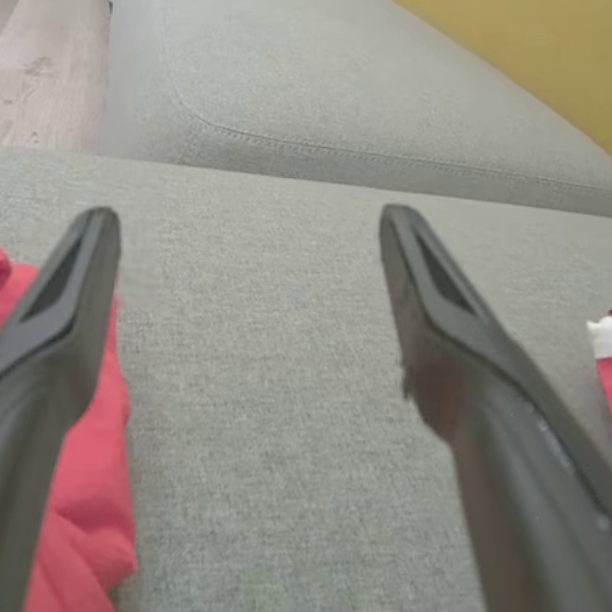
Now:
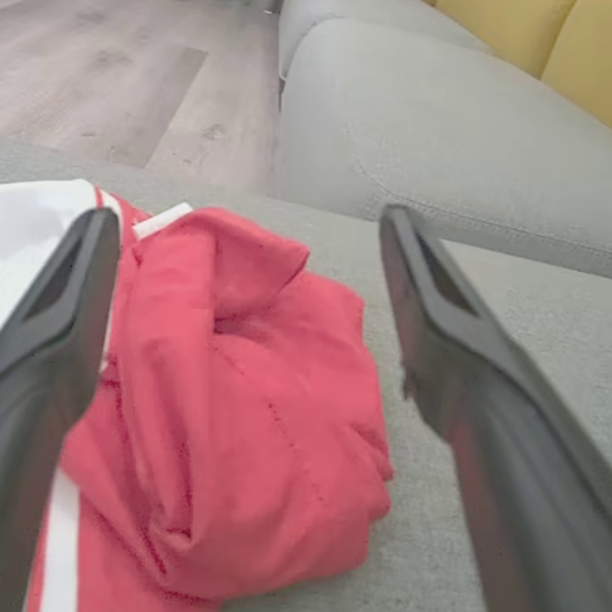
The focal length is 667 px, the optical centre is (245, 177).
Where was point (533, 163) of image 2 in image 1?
[361, 75]
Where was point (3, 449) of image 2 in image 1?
on the gripper
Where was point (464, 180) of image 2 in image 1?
[289, 101]
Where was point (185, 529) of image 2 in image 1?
out of view
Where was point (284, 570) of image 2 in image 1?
out of view
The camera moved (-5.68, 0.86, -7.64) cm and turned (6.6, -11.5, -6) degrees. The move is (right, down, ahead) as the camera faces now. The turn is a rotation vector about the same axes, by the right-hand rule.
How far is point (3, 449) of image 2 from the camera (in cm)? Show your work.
Same point in image 1: it moves with the camera, so can't triangulate
Estimated depth ≈ 6.3 cm
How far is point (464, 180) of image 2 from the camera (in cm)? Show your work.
Same point in image 1: (289, 101)
Lens distortion: small
Without the rotation = (289, 101) rotated by (-6.6, 11.5, 6) degrees = (430, 189)
Disparity in x = 430 − 464 = -34 px
Pixels from centre = 430 − 245 = 185 px
Depth = (focal length × move right − pixels from centre × move ahead) ÷ disparity = (667 × (-5.68) − 185 × (-7.64)) ÷ (-34) = (-3788.56 − (-1413.4)) ÷ (-34) = -2375.16 ÷ (-34) = 69.9 cm
